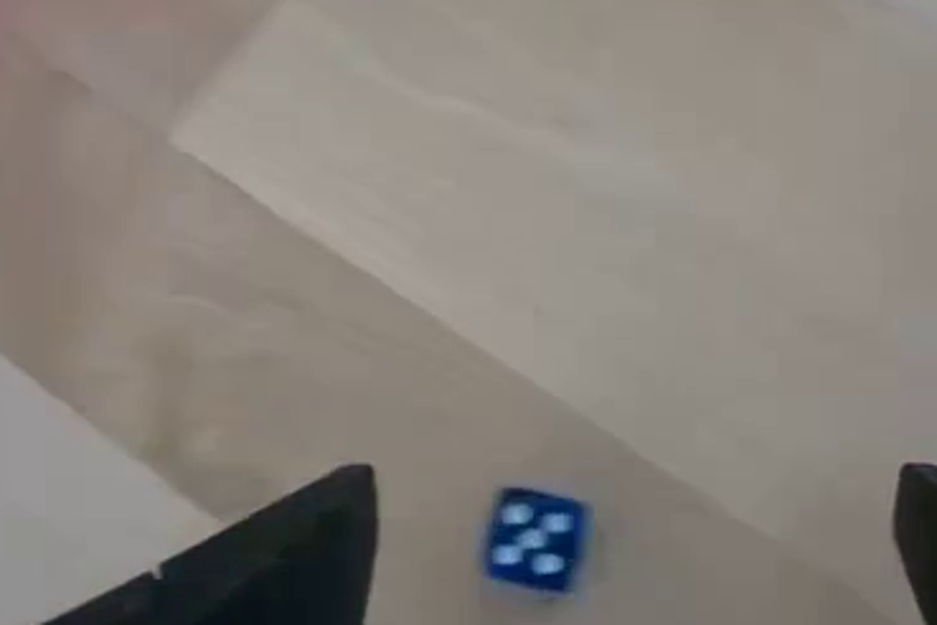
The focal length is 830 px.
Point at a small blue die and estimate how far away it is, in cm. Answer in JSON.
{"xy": [537, 539], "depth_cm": 12.7}
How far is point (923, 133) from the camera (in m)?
0.150
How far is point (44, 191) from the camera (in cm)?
15.2
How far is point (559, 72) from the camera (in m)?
0.154
